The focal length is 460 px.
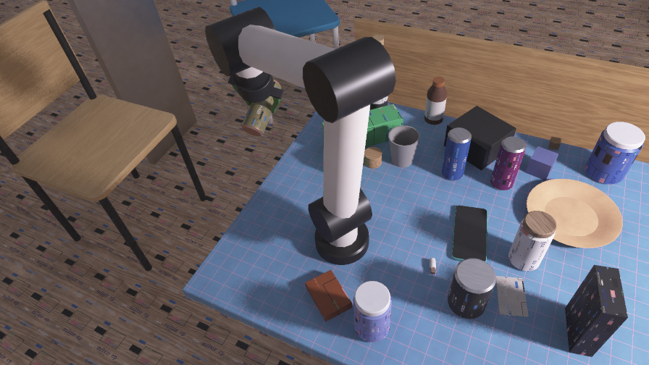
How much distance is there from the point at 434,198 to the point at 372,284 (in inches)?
14.30

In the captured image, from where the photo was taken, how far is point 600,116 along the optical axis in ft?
4.35

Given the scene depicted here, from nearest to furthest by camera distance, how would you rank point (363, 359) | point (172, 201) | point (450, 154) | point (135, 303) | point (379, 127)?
1. point (363, 359)
2. point (450, 154)
3. point (379, 127)
4. point (135, 303)
5. point (172, 201)

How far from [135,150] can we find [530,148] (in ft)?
4.10

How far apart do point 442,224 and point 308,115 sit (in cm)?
142.6

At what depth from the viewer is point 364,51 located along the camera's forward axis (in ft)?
2.07

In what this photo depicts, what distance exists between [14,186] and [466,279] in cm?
218.3

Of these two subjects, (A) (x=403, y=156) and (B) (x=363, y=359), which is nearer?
(B) (x=363, y=359)

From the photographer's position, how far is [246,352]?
1.55 meters

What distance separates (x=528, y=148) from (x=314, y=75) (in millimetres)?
787

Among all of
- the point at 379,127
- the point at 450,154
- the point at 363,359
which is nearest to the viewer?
the point at 363,359

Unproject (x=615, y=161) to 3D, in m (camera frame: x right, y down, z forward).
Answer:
(0.658, -0.048, 1.042)

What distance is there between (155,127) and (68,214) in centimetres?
71.9

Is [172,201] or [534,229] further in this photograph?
[172,201]

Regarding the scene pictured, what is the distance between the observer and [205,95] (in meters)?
2.55

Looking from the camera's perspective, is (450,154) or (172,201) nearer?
(450,154)

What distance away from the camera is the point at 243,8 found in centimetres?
222.3

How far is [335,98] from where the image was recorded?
61.3 centimetres

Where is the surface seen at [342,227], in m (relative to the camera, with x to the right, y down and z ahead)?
(0.035, 0.089, 0.917)

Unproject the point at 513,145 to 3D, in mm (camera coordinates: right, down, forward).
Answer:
(421, -83, 1024)

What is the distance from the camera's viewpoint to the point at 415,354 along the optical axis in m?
0.86

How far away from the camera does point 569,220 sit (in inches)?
40.74

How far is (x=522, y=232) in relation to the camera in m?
0.90
